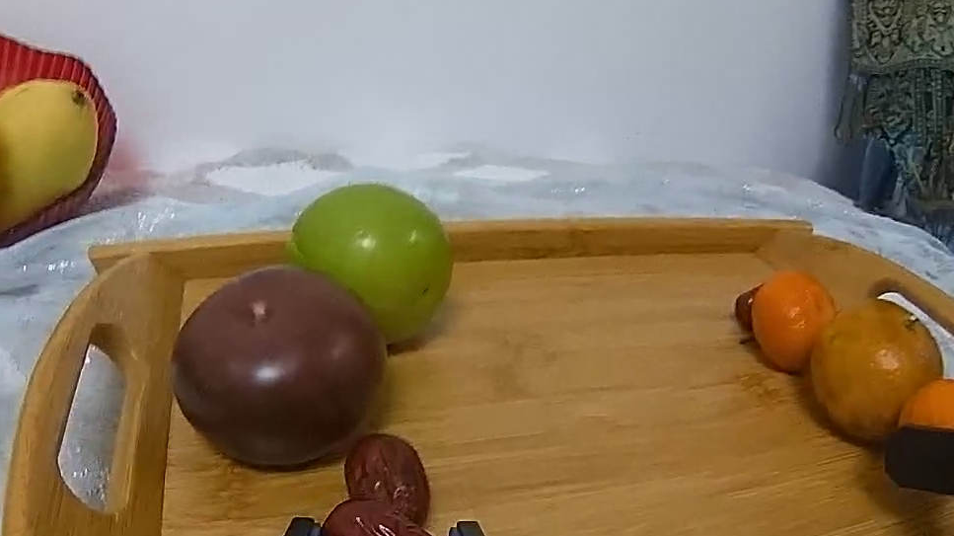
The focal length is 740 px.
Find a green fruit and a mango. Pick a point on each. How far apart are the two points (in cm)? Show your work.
Green fruit: at (372, 259), depth ≈ 24.6 cm
Mango: at (39, 148), depth ≈ 36.9 cm
Offset across the image ≈ 20.8 cm
Depth offset = 36.9 - 24.6 = 12.3 cm
Distance = √(offset across the image² + depth offset²) = √(20.8² + 12.3²) = 24.2 cm
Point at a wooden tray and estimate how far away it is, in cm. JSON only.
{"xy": [592, 449], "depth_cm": 23.0}
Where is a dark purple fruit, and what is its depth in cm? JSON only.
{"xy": [278, 380], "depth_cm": 20.0}
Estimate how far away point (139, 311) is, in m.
0.265
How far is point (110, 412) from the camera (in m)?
0.241
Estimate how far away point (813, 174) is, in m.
0.711
